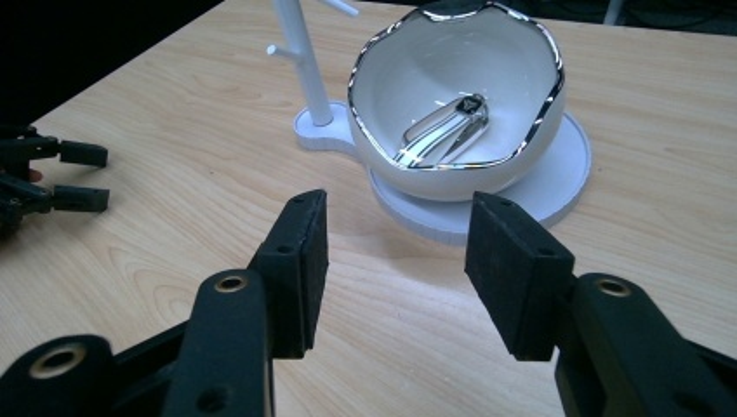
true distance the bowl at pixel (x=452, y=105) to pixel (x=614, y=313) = 254 millimeters
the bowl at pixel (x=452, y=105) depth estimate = 294 millimeters
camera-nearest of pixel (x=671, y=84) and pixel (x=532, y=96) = pixel (x=532, y=96)
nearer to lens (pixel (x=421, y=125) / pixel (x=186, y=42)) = pixel (x=421, y=125)
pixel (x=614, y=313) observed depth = 61 millimeters
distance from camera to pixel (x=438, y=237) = 263 millimeters
